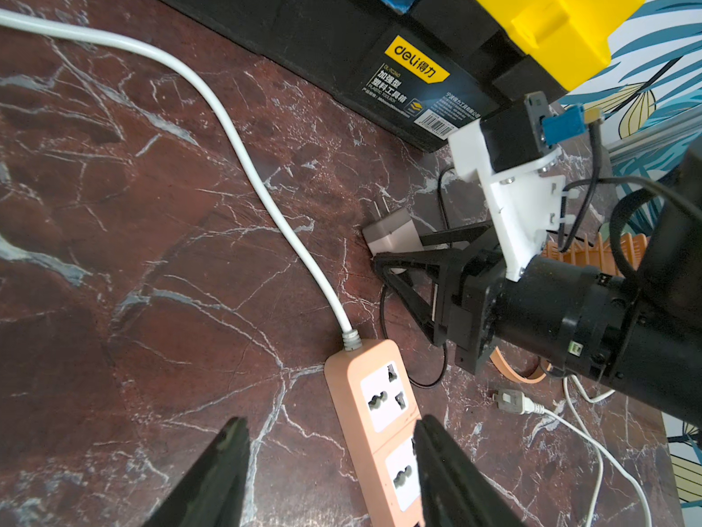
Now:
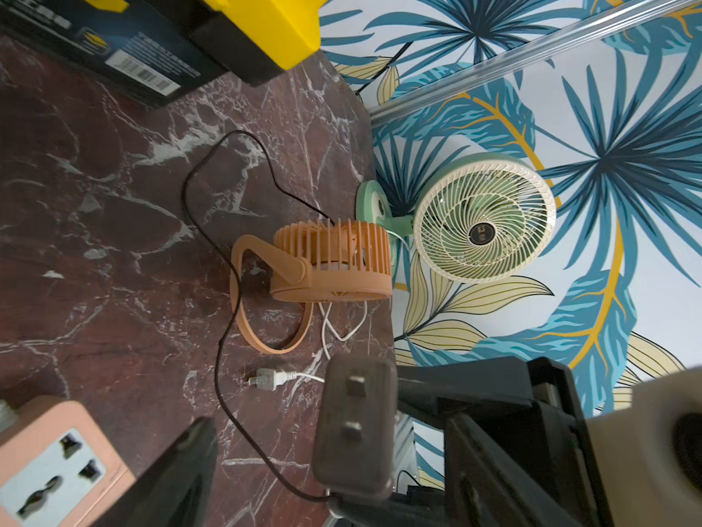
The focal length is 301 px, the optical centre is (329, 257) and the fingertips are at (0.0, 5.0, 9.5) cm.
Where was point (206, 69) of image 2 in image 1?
[486, 110]
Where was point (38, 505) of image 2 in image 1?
[376, 405]
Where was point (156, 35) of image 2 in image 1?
[459, 92]
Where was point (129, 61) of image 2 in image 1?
[430, 117]
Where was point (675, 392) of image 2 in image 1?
out of view
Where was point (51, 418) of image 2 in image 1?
[382, 348]
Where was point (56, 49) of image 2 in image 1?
[389, 119]
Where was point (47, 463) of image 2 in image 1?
[381, 378]
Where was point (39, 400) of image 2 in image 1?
[368, 339]
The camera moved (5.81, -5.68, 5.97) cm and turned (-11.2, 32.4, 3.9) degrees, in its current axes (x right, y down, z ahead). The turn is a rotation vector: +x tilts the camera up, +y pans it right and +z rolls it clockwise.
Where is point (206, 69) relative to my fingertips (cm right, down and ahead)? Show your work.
In image 1: (486, 110)
Lens distortion: small
Corrected for the turn = (486, 110) rotated by (11.2, -32.4, -3.9) degrees = (298, 45)
Disparity in x = 298 − 206 = 92 px
Pixels from centre = 298 − 329 = -31 px
Depth = (focal length × move right − pixels from centre × move ahead) ÷ disparity = (301 × 5.81 − (-31) × 5.97) ÷ 92 = (1748.81 − (-185.07)) ÷ 92 = 1933.88 ÷ 92 = 21.0 cm
Right of the camera ≈ -8.7 cm
Down from the camera ≈ -12.3 cm
Offset = (right, down, depth) − fingertips = (-8.7, -12.3, 21.0) − (0.0, 5.0, 9.5) = (-8.7, -17.3, 11.5) cm
Would closing now pinch that exact spot? no
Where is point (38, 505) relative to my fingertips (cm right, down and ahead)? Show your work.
In image 1: (376, 405)
Lens distortion: small
Corrected for the turn = (376, 405) rotated by (11.2, -32.4, -3.9) degrees = (209, 346)
Disparity in x = 209 − 38 = 171 px
Pixels from centre = 209 − 329 = -120 px
Depth = (focal length × move right − pixels from centre × move ahead) ÷ disparity = (301 × 5.81 − (-120) × 5.97) ÷ 171 = (1748.81 − (-716.4)) ÷ 171 = 2465.21 ÷ 171 = 14.4 cm
Right of the camera ≈ -14.0 cm
Down from the camera ≈ 11.2 cm
Offset = (right, down, depth) − fingertips = (-14.0, 11.2, 14.4) − (0.0, 5.0, 9.5) = (-14.0, 6.2, 4.9) cm
Would closing now pinch that exact spot? no
